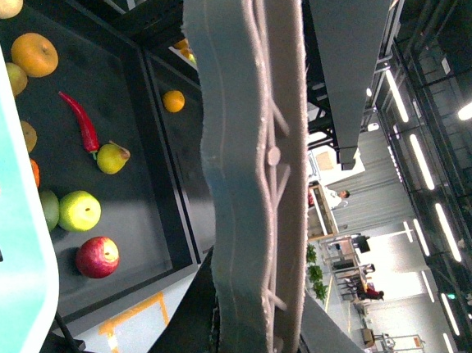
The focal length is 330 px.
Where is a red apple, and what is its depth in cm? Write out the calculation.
Pixel: (97, 260)
Edges: (75, 257), (119, 257)
Apparent span = 119 - 75 = 44 px
Physical span ~ 8.1 cm
Distance = focal length * physical span / apparent span = 330 * 8.1 / 44 = 60.8 cm
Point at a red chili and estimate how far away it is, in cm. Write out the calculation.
Pixel: (89, 138)
Edges: (69, 96), (96, 153)
Apparent span = sqrt((96 - 69)**2 + (153 - 96)**2) = 63 px
Physical span ~ 13.9 cm
Distance = focal length * physical span / apparent span = 330 * 13.9 / 63 = 72.8 cm
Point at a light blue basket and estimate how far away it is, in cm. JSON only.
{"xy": [2, 302], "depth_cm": 21.8}
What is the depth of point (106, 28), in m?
0.881
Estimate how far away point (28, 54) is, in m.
0.609
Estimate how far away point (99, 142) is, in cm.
80.9
